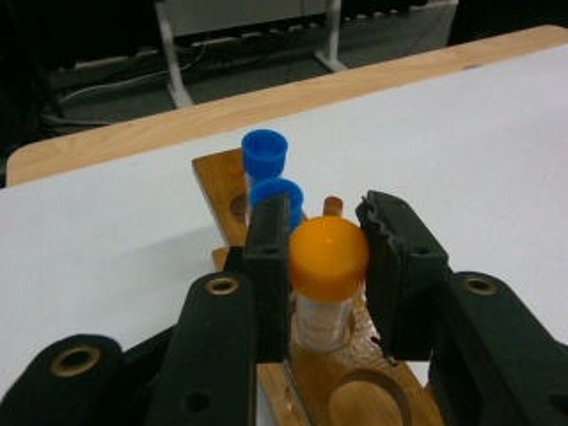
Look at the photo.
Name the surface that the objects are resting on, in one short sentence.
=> They are on a white tabletop with a light wood edge.
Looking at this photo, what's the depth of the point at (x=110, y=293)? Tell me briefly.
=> Depth: 24.0 centimetres.
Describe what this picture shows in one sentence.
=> A dark robotic gripper has its jaws on either side of a clear tube with an orange cap, above a wooden rack that also holds blue-capped tubes, on a white table.
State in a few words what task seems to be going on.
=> Gripping or placing a capped tube in a rack
